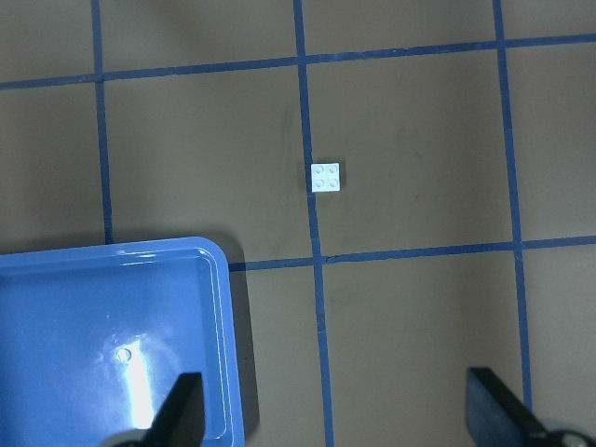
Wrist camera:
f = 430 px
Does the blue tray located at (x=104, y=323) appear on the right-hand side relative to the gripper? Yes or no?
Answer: no
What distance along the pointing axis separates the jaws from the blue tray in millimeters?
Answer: approx. 342 mm
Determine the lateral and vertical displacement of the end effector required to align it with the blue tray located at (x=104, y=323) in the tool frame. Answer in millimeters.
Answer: 247 mm to the left, 96 mm down
